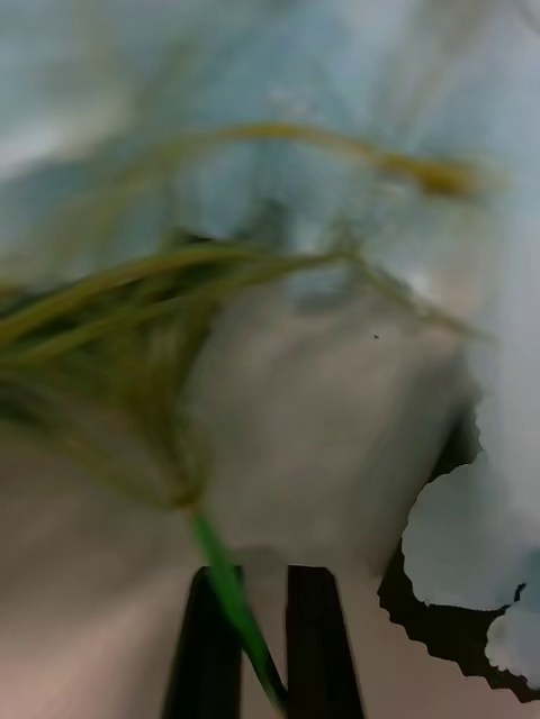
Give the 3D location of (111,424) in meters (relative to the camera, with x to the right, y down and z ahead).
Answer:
(-0.036, 0.015, 0.103)

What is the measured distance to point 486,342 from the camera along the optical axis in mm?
128

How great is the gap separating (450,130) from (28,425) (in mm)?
139

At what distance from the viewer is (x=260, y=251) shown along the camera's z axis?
11.2 cm

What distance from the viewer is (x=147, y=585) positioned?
105 mm

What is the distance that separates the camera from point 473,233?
0.129 meters

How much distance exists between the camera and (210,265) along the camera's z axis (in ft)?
0.358

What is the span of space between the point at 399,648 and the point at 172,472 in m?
0.079

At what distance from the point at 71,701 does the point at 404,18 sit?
201 millimetres

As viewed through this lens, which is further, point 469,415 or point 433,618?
point 469,415

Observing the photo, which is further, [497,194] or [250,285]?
[497,194]

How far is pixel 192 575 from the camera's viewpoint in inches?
4.17

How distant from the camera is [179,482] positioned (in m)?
0.105

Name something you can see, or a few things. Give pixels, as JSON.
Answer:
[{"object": "green stem", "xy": [232, 602]}]

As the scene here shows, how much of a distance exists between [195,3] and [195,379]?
100 millimetres

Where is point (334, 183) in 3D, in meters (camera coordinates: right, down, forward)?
(0.018, -0.047, 0.117)

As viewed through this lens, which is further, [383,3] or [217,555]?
[383,3]

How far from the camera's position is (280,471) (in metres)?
0.114
